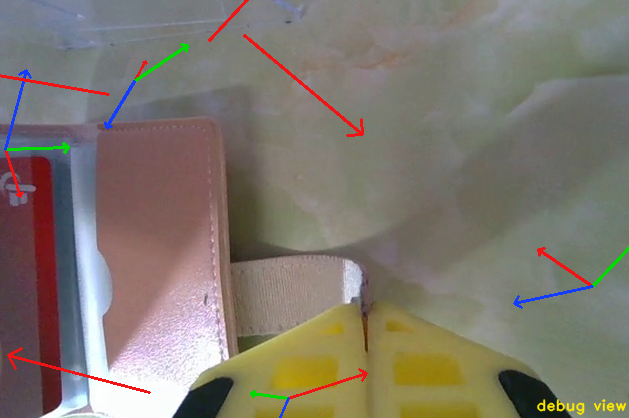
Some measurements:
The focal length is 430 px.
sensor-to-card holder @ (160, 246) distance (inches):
4.5
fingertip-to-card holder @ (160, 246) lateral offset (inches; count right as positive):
-2.1
